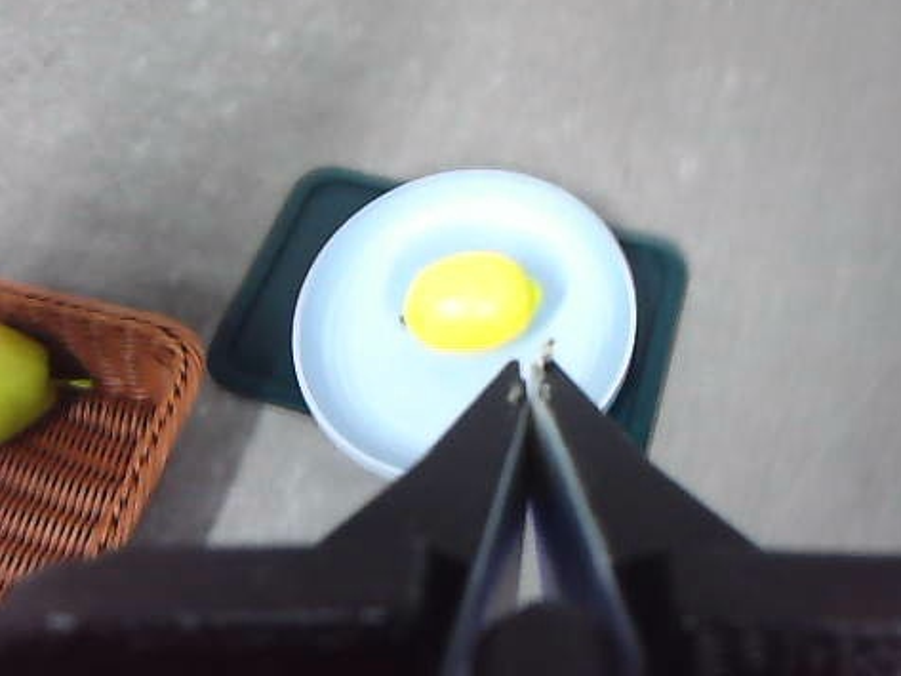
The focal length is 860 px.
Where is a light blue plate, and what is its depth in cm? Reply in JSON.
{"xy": [383, 391], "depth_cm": 50.5}
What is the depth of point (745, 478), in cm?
47.3
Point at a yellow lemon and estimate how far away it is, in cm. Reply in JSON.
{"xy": [471, 299], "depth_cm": 47.7}
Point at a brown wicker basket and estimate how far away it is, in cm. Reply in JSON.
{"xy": [61, 494], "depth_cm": 49.0}
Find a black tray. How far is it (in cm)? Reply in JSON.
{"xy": [252, 343], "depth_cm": 53.2}
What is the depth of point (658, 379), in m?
0.500
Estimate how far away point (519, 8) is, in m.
0.685
